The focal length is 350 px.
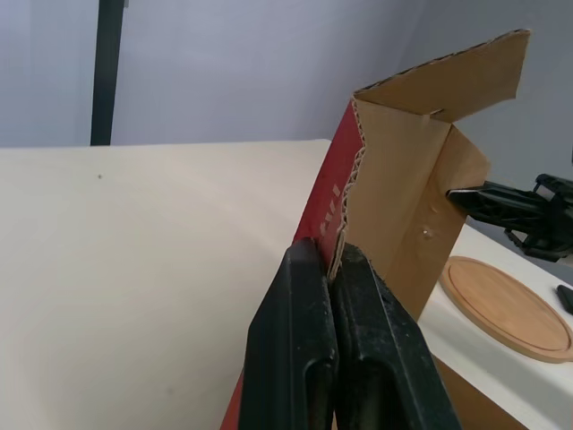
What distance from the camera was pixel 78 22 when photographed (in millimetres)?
540

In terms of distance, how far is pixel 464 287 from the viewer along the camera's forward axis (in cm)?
49.9

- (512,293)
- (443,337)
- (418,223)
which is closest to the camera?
(418,223)

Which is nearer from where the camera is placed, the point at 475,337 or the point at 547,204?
the point at 547,204

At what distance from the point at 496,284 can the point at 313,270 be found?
57.2cm

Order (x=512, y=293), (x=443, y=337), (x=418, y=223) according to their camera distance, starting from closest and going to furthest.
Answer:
(x=418, y=223)
(x=443, y=337)
(x=512, y=293)

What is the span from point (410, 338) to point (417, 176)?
0.193m

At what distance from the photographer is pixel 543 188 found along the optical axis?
0.279m

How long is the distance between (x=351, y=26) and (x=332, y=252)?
96.9 cm

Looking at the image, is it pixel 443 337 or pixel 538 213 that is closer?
pixel 538 213

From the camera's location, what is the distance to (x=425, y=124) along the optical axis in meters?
0.207

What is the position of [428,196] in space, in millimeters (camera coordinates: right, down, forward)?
(105, -14, 263)

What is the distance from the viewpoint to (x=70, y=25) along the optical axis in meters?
0.535

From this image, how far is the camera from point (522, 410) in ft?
1.146

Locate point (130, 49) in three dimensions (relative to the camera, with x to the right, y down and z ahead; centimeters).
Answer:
(-27.6, -29.0, 61.3)

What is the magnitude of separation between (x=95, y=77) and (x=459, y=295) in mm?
667

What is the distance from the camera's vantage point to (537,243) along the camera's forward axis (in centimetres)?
26.9

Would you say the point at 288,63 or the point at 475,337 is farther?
the point at 288,63

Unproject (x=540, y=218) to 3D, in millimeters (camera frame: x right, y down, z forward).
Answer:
(193, 2, 267)

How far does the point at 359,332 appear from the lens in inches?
2.37

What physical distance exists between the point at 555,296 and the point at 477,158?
1.631ft

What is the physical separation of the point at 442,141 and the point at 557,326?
1.376ft

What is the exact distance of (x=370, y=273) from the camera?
0.236 feet
